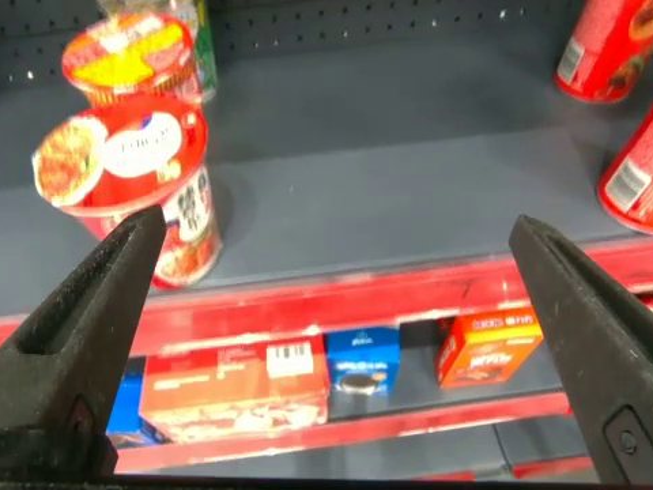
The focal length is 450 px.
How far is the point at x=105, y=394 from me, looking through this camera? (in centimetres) Approx. 8.9 centimetres.
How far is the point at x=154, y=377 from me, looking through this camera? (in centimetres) Approx. 56.5 centimetres.
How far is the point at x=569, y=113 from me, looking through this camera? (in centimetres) Approx. 42.3 centimetres.
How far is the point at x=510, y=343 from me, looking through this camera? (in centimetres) Approx. 57.8 centimetres.
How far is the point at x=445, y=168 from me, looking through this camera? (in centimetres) Approx. 38.4 centimetres.
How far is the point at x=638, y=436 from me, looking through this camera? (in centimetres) Approx. 7.8 centimetres.
